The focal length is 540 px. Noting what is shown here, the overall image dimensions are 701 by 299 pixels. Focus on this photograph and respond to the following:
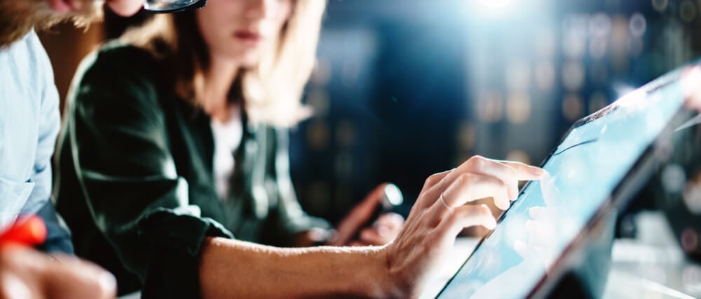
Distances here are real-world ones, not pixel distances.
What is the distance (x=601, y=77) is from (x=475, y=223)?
4862mm

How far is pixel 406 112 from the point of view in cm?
452

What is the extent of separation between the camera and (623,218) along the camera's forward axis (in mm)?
506

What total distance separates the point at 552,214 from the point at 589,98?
15.6 feet

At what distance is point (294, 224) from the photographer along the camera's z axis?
1.38 metres

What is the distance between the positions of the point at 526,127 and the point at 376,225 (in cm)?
416

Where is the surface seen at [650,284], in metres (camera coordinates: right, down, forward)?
(0.39, 0.18, 0.70)

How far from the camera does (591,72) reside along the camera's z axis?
15.9 ft

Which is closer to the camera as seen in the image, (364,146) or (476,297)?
(476,297)

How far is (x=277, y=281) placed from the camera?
602 millimetres

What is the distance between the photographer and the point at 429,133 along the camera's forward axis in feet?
14.8

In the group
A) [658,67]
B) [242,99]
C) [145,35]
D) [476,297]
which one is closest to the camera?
[476,297]

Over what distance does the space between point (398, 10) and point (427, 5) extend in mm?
249

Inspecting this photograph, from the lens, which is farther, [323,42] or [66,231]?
[323,42]

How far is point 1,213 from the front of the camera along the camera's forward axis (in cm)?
67

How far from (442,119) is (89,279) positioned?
173 inches

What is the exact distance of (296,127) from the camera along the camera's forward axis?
5.04 metres

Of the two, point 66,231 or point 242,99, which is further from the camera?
point 242,99

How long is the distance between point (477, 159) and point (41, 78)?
1.99 feet

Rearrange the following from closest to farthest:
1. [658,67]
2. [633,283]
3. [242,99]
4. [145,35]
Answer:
[633,283] → [145,35] → [242,99] → [658,67]

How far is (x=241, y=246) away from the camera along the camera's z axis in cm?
65

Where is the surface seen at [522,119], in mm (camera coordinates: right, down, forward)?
(1550, -268, 4855)

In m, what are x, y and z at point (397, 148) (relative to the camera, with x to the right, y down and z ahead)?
(0.40, -0.01, 4.65)
